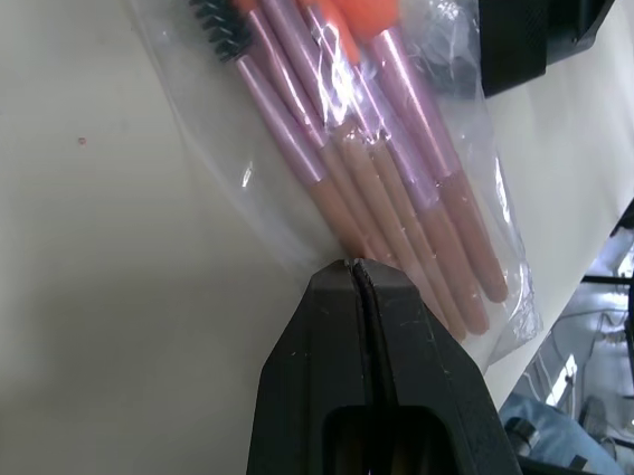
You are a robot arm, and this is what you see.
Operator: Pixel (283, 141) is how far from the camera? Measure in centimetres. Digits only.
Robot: 8.7
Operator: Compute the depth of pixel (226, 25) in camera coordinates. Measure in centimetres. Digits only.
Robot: 7.9
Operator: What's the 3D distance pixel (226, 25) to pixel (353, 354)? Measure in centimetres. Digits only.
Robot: 6.2
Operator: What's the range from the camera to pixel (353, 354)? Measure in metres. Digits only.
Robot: 0.064
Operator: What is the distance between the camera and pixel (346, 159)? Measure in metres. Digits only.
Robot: 0.094
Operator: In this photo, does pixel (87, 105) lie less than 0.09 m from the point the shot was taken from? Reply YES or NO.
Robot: YES
